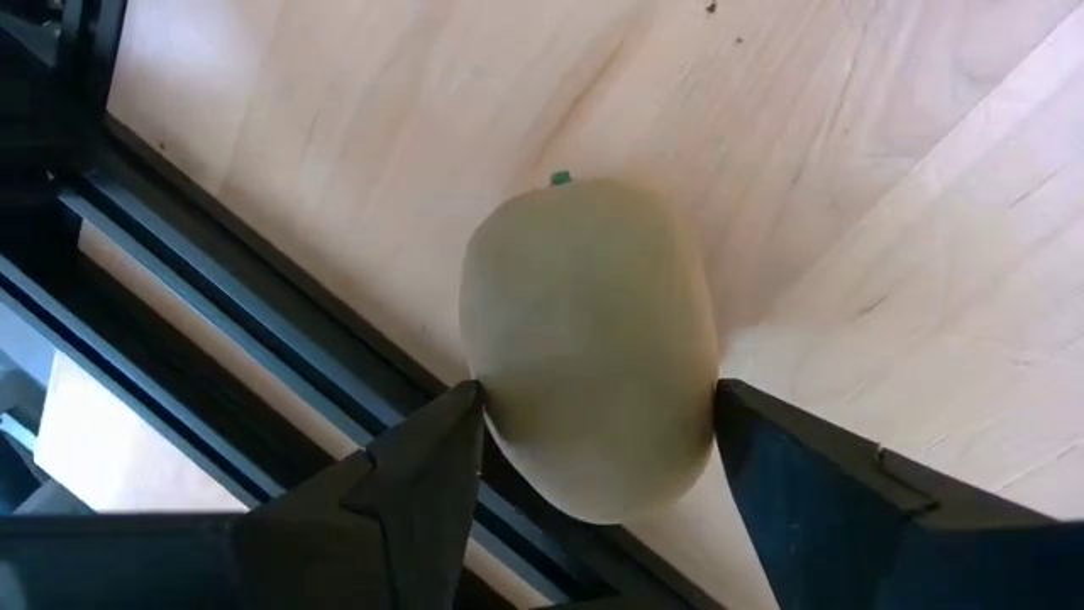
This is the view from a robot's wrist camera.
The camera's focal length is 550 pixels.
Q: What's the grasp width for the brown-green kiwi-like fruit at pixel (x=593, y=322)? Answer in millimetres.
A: 48 millimetres.
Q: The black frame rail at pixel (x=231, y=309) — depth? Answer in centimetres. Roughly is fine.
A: 16 centimetres.
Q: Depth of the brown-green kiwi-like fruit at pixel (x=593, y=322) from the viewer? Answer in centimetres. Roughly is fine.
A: 10 centimetres.
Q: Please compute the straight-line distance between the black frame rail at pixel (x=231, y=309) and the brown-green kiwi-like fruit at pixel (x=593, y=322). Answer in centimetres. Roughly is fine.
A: 11 centimetres.
